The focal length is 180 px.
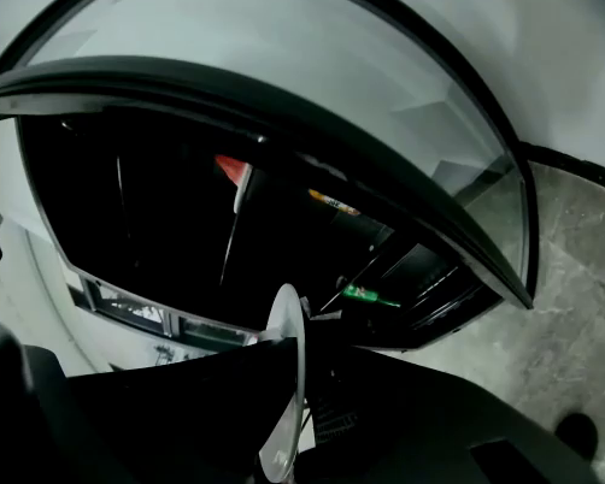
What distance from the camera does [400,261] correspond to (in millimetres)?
446

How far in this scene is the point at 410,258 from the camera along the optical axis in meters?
0.436

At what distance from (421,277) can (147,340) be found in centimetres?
232.1

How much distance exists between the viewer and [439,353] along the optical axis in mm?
435

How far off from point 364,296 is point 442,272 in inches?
10.52

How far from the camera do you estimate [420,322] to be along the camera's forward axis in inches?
17.40

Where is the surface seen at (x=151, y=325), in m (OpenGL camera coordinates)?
(-1.275, -0.689, -1.168)

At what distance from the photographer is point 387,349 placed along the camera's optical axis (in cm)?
44.0

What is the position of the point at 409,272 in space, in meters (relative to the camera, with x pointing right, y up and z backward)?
(0.302, -0.084, -0.469)

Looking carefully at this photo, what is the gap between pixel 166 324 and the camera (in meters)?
1.184

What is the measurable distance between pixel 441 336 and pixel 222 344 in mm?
1591

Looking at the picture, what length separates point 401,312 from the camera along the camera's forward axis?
52.3 centimetres

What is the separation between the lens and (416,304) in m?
0.517

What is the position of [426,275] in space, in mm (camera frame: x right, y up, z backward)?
(368, -95, -477)

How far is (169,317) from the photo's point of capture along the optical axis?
1168 millimetres
